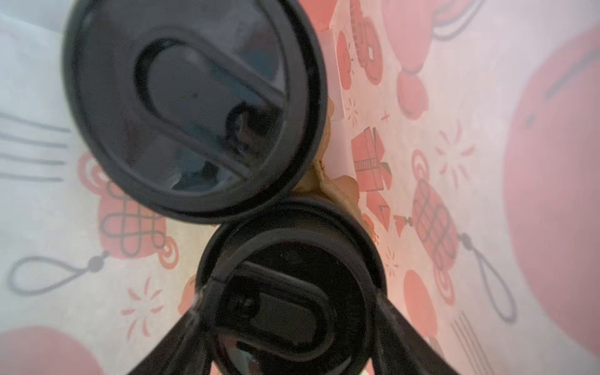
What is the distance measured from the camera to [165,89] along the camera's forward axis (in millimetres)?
62

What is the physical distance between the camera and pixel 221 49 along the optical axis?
61 millimetres

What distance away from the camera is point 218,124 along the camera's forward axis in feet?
0.22

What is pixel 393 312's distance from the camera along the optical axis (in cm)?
6.9

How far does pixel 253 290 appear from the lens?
77mm

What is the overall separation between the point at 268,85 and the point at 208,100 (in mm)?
19

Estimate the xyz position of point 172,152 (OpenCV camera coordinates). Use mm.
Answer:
(-38, -7, 67)

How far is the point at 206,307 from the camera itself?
0.238 feet

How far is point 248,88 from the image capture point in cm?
6.4

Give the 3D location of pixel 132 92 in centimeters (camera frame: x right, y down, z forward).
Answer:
(-4.6, -2.3, 6.2)

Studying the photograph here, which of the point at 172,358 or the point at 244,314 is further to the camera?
the point at 244,314

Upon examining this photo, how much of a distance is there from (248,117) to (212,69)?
0.053ft

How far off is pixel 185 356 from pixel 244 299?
0.076 feet

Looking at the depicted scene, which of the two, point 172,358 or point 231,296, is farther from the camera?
point 231,296

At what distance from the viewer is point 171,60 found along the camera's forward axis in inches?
2.36
